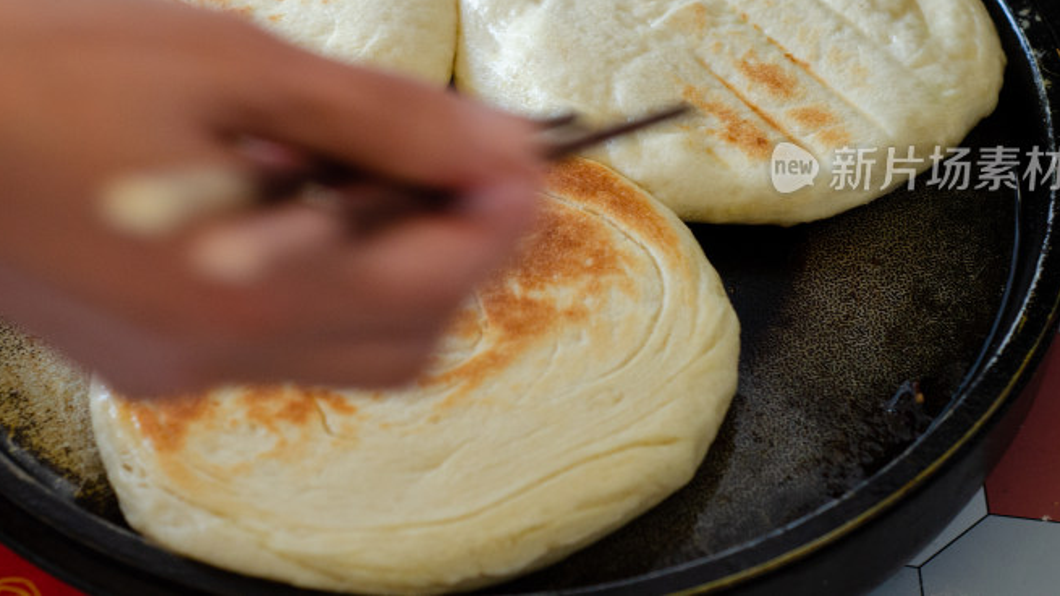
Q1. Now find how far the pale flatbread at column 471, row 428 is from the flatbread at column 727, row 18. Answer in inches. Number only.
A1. 5.8

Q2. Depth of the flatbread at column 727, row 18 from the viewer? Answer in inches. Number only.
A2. 17.7

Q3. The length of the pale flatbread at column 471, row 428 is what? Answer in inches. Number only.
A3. 5.5

